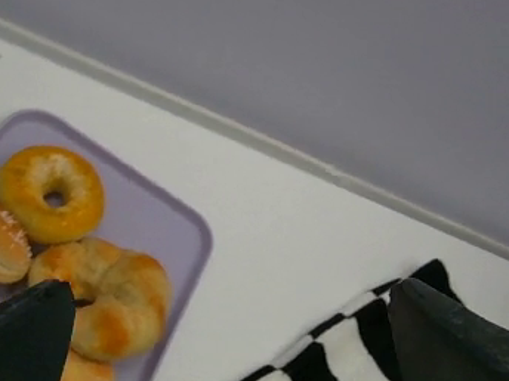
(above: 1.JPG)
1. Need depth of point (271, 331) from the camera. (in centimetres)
55.4
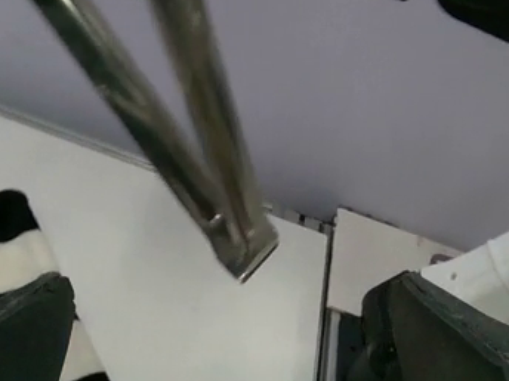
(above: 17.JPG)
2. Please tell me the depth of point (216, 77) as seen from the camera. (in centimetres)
20.4
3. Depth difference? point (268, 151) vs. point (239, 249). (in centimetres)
53.0
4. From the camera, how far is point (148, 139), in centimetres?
23.2
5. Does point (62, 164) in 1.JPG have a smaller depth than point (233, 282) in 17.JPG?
Yep.
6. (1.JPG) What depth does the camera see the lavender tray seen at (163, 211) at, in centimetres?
55.9
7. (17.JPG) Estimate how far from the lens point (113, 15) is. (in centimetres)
70.4
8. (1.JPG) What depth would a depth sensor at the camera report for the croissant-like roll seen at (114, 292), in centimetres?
43.3
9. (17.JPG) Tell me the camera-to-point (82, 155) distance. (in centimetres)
73.2
